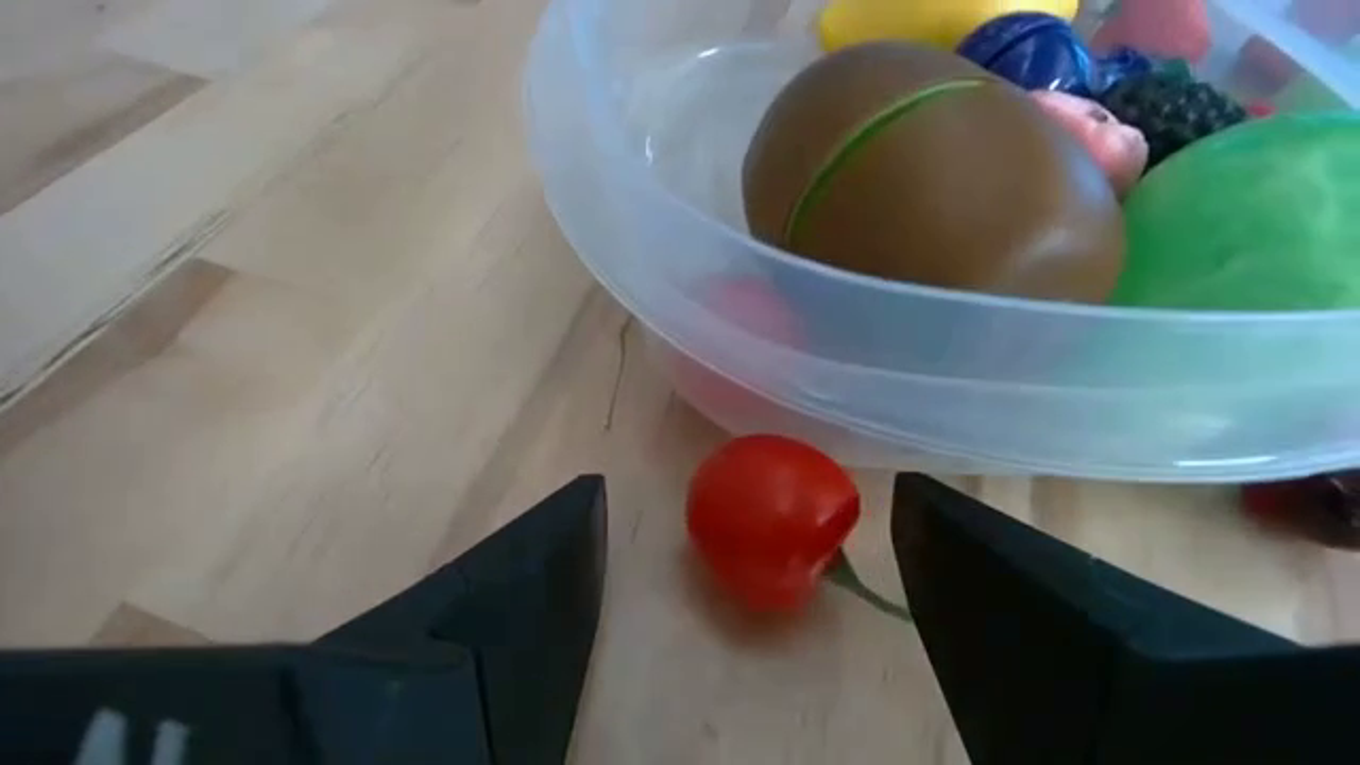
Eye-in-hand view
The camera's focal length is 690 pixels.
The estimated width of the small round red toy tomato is 24 mm.
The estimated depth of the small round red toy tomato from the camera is 99 mm.
